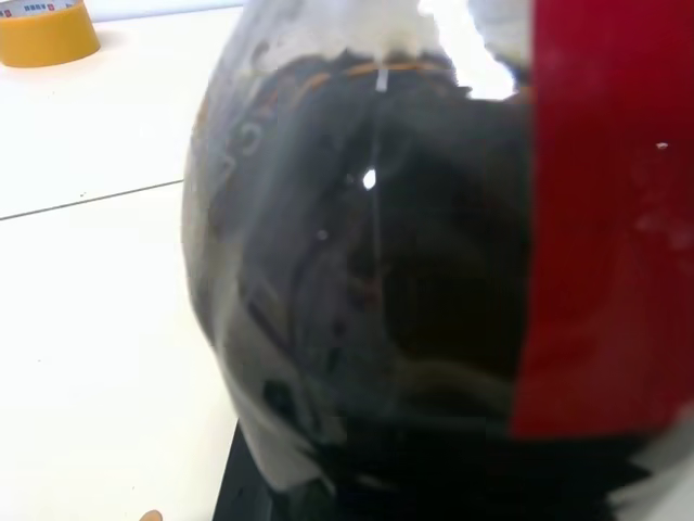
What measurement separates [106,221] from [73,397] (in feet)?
0.381

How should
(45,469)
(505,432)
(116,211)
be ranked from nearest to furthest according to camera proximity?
1. (505,432)
2. (45,469)
3. (116,211)

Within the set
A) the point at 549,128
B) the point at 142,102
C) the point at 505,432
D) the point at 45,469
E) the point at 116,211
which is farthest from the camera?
the point at 142,102

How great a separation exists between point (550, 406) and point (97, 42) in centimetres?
59.1

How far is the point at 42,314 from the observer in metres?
0.194

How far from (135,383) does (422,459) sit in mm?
138

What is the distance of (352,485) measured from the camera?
7.0 centimetres

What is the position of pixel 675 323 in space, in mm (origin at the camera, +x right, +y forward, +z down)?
(66, 86, 13)

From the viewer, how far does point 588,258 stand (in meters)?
0.080

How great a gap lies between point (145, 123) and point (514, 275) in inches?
13.72

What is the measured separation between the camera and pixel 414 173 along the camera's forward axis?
0.070m

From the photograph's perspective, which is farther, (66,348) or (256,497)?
(66,348)

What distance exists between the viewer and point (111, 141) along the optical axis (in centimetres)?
31.8

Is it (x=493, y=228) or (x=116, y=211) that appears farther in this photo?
(x=116, y=211)

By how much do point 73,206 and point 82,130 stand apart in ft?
0.372

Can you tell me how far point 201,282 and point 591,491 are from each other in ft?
0.282

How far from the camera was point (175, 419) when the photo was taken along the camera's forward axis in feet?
0.504

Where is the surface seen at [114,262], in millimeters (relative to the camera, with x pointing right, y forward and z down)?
(-120, 218, 0)

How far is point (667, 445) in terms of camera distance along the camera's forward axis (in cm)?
8.5

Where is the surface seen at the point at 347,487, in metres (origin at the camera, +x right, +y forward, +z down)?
(0.000, 0.070, 0.037)

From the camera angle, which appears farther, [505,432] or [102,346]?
[102,346]

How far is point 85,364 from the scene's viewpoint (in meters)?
0.172

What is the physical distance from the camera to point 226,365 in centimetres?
8.5
